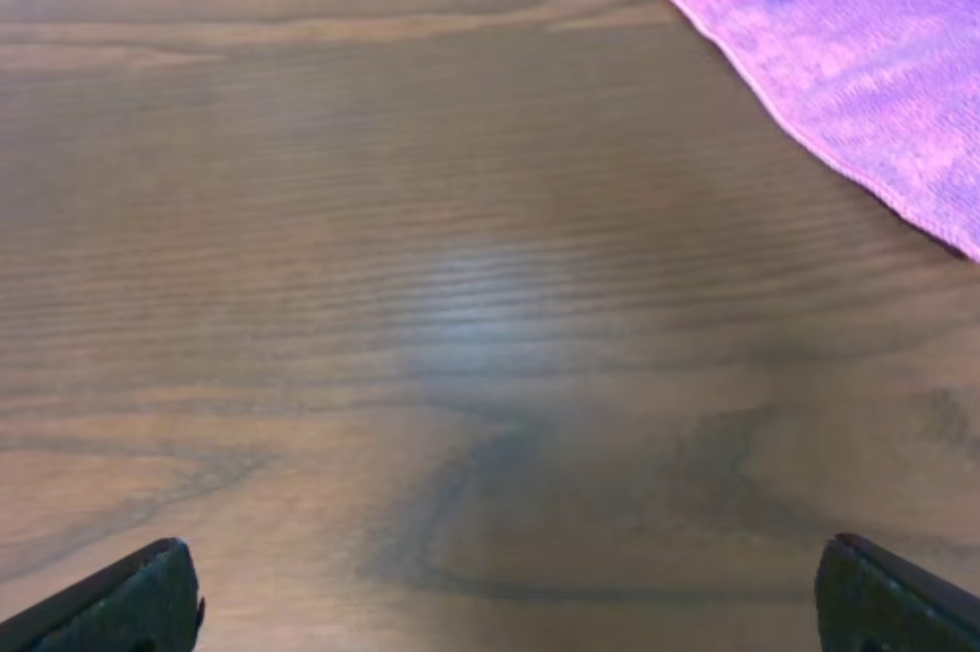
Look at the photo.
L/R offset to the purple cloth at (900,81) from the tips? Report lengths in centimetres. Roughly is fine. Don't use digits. right sixteen centimetres
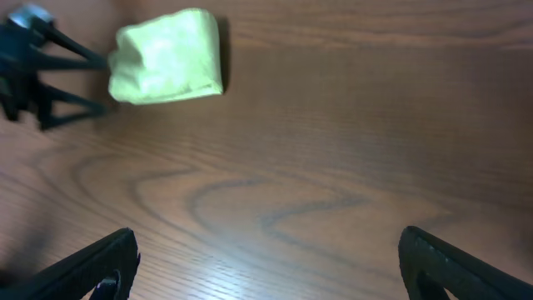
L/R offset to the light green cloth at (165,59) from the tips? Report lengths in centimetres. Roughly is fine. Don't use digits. left thirteen centimetres
